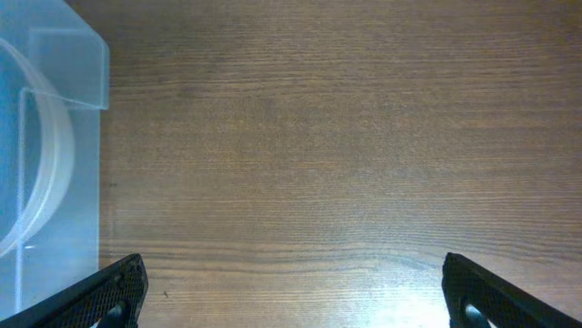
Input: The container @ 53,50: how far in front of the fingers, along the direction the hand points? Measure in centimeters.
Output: 15.3
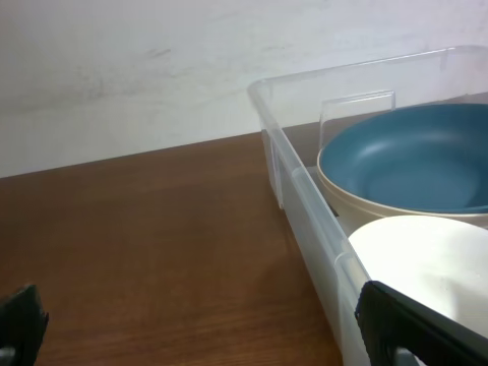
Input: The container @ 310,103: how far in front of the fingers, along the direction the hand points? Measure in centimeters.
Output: 34.9
